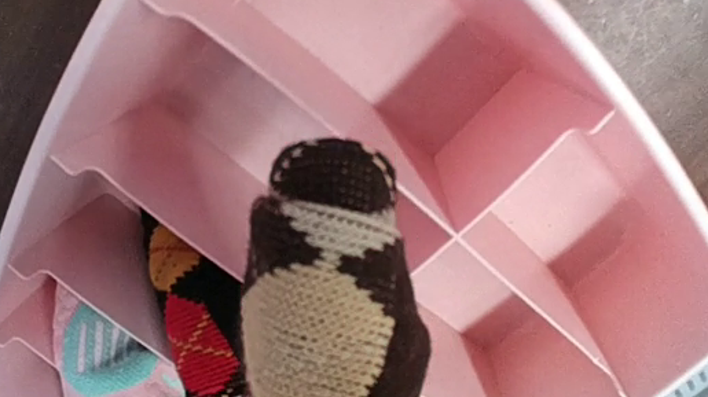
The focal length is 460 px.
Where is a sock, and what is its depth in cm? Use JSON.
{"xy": [336, 338], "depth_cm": 7.0}
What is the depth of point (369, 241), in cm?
7.7
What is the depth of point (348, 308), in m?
0.072
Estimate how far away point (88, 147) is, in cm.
14.1
